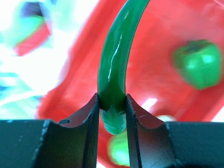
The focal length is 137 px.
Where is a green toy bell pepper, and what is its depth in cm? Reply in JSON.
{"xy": [197, 68], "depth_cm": 26.1}
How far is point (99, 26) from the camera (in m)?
0.288
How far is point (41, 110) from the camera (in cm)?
28.2
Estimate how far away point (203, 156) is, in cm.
2.8
